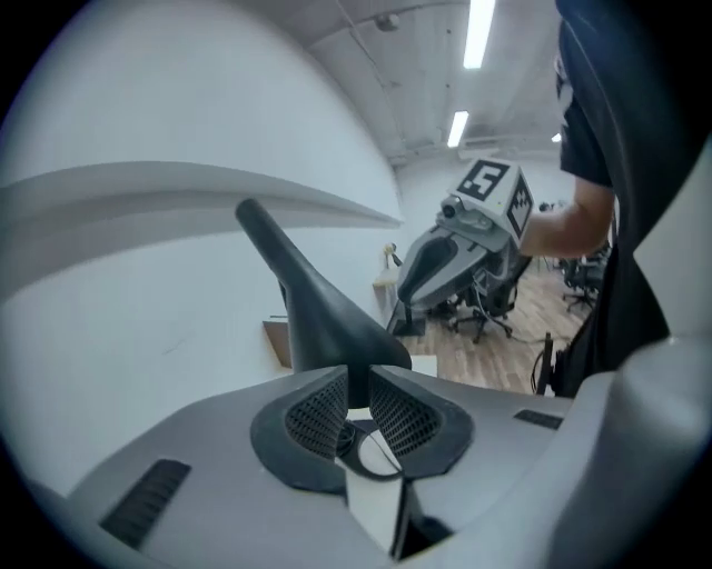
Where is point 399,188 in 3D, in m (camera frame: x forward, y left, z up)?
(4.127, -1.143, 2.594)

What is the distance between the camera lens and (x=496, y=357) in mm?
1196

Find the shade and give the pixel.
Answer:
[317, 312]

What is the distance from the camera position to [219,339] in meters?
0.433

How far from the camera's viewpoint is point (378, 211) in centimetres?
182.9

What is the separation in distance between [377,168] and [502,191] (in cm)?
262.4

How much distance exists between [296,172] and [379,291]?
61.72 inches

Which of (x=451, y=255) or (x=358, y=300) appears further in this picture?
(x=358, y=300)

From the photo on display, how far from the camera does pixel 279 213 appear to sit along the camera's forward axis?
2.366 ft

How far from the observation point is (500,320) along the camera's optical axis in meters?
1.587

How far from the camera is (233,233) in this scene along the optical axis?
0.509 metres

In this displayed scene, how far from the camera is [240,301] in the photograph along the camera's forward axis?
52.3 centimetres

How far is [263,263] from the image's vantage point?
0.624 meters

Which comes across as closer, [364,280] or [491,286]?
[491,286]

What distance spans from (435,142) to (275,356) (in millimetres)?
4755

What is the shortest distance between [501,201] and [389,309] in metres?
2.247

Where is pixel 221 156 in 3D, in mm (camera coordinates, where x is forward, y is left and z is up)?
(326, 383, 362)

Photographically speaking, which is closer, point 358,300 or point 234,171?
point 234,171
